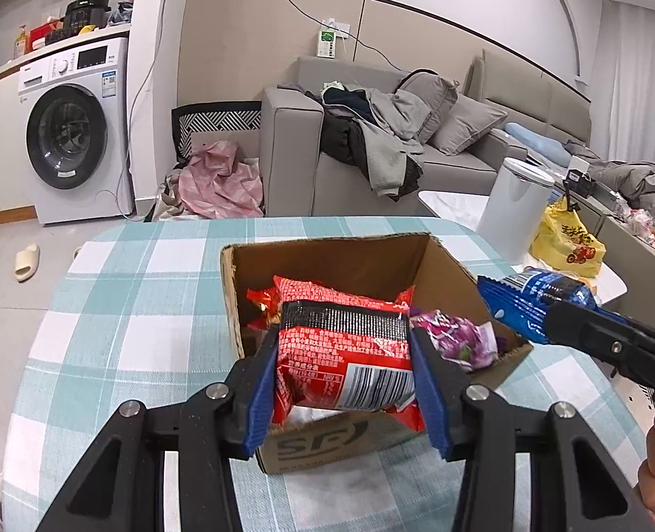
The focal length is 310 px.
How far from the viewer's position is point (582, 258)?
641 millimetres

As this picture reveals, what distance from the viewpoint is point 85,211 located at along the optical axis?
1.243m

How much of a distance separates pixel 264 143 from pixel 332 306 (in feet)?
4.801

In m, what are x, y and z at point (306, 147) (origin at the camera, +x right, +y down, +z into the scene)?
(-0.088, -0.478, 1.176)

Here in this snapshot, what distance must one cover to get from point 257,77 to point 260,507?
2.027 m

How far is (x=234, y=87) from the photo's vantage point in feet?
5.360

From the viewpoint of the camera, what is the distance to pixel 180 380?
0.259 meters

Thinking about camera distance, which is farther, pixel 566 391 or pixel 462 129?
pixel 462 129

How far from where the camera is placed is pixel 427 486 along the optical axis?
19.5cm

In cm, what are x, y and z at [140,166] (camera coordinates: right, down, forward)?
(-95.5, -48.4, 127.9)

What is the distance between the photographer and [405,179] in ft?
4.370

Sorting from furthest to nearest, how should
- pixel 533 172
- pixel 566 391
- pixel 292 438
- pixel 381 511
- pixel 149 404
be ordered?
pixel 533 172 → pixel 566 391 → pixel 149 404 → pixel 381 511 → pixel 292 438

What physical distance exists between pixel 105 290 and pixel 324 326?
0.364 meters

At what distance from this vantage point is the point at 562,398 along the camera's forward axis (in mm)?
257

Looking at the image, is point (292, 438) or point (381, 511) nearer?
point (292, 438)

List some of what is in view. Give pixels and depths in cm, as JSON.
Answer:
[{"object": "red packet", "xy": [344, 355], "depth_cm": 10.8}]

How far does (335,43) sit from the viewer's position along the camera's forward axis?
156.5 cm

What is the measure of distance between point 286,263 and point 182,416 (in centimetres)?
21.3
